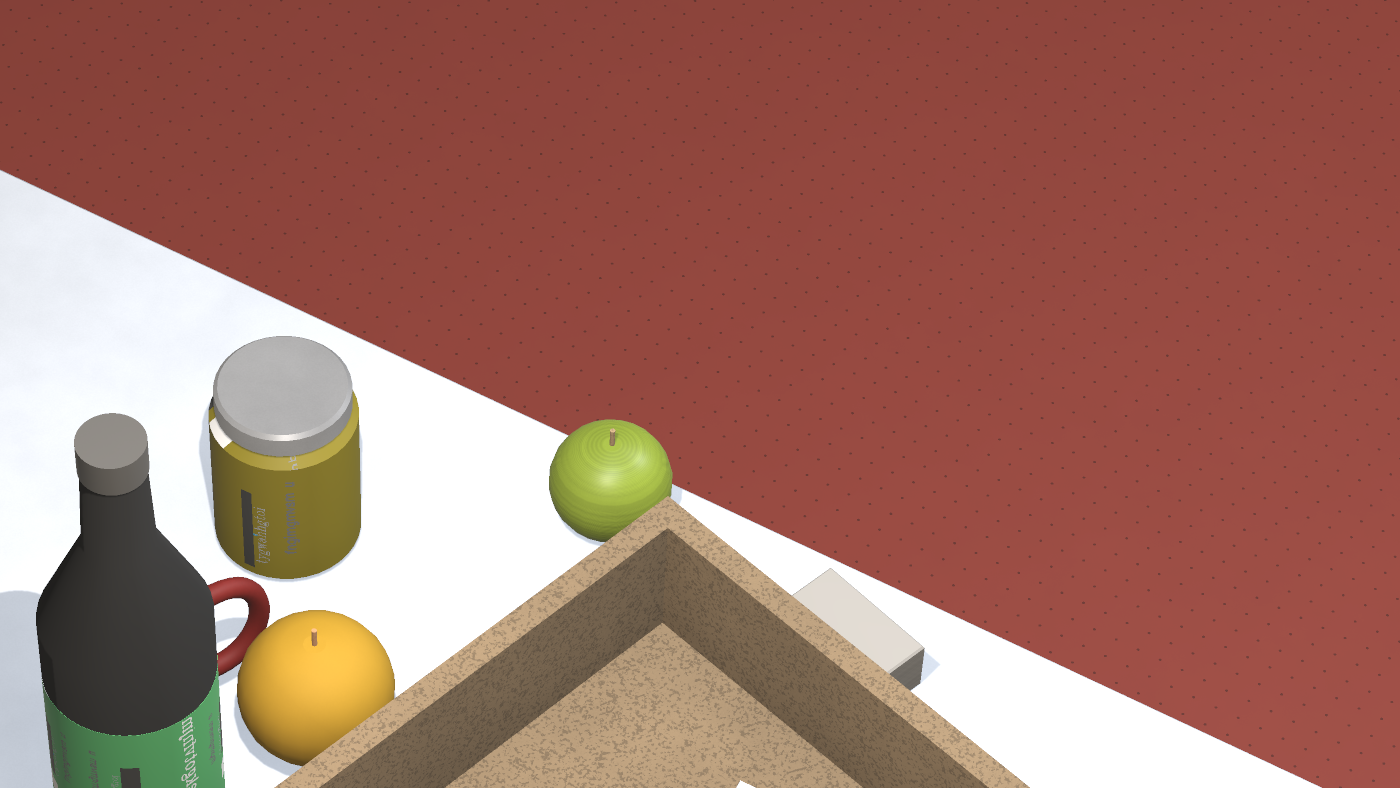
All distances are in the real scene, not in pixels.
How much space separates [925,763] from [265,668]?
0.305 meters

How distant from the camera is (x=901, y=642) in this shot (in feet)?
7.292

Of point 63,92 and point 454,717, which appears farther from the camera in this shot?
point 63,92

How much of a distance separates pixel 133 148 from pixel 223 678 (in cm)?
110.2

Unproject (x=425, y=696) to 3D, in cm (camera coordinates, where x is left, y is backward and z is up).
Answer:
(12.4, -213.4, -13.7)

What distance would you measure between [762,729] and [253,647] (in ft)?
0.797

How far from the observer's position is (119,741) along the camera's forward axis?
202.3 cm

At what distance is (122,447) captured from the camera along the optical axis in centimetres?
192.8

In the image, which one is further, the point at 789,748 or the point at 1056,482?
the point at 1056,482

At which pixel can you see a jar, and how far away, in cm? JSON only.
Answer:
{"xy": [285, 457], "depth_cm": 220.1}

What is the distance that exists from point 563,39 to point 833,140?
0.212 m

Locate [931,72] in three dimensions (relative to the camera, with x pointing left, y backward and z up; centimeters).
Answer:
(-16.5, -335.5, 22.9)

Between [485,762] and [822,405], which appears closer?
[485,762]

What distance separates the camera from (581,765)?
2201mm

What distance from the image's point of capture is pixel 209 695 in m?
2.038

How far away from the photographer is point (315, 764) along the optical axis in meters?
2.107

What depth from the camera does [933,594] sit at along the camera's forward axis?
304.6 centimetres

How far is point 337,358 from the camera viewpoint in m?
2.221
